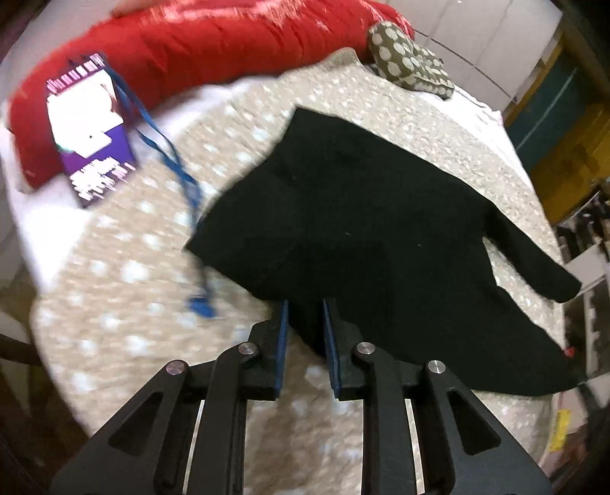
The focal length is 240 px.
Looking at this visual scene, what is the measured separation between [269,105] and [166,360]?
11.95 inches

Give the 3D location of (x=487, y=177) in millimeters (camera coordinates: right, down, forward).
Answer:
(397, -153, 371)

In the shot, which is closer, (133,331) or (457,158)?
(133,331)

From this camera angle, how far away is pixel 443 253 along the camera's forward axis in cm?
21.3

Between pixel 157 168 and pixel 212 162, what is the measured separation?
0.06 meters

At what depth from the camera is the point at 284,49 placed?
30.7 cm

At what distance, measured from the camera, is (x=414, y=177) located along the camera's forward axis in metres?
0.25

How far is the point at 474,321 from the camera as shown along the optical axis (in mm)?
184

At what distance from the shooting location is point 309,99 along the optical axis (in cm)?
31.8

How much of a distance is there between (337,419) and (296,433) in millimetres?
33

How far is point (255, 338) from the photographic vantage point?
8.7 cm

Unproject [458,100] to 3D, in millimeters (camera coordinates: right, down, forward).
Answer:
(665, -633, 681)

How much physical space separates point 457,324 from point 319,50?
1.763 feet

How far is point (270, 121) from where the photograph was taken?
0.25m

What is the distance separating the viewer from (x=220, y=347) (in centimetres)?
14.2

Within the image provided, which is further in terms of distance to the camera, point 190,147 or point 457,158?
point 457,158

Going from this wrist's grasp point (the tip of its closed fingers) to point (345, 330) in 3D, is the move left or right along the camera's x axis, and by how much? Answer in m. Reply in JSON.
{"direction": "right", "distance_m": 0.019}

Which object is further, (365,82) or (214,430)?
(365,82)

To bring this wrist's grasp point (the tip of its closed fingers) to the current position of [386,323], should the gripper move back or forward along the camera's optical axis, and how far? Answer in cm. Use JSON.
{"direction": "forward", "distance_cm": 3.9}

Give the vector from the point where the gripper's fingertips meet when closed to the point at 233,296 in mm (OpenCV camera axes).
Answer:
(-48, -1, 29)

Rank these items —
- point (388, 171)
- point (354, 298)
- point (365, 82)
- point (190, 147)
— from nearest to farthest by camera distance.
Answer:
point (354, 298)
point (190, 147)
point (388, 171)
point (365, 82)

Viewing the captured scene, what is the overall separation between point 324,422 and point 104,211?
0.25 metres

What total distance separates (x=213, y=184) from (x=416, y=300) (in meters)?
0.21

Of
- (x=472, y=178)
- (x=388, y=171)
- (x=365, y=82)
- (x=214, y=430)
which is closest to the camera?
(x=214, y=430)

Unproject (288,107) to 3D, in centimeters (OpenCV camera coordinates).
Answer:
(-1.9, -19.5, 28.2)

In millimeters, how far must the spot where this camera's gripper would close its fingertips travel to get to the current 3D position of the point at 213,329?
65

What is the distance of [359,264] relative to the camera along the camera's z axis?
184 millimetres
